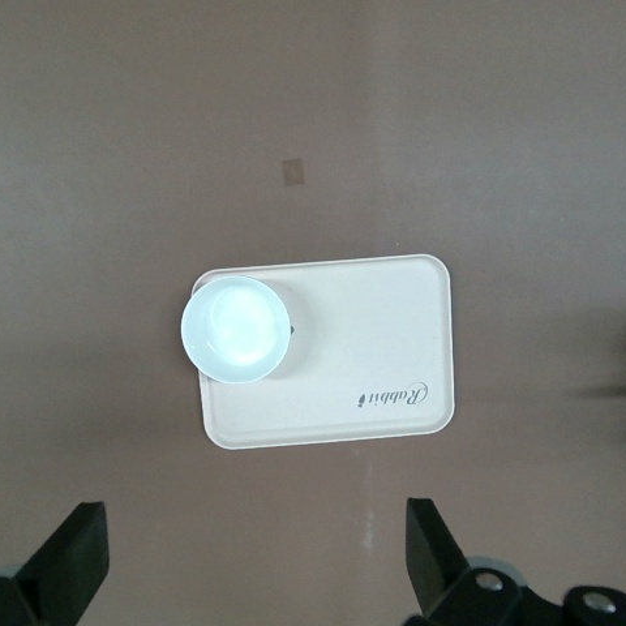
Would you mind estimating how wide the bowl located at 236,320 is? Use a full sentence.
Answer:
Width-wise, the bowl located at 236,320 comes in at 0.119 m.
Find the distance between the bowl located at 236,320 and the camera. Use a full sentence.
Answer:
Looking through the camera, the bowl located at 236,320 is about 0.589 m away.
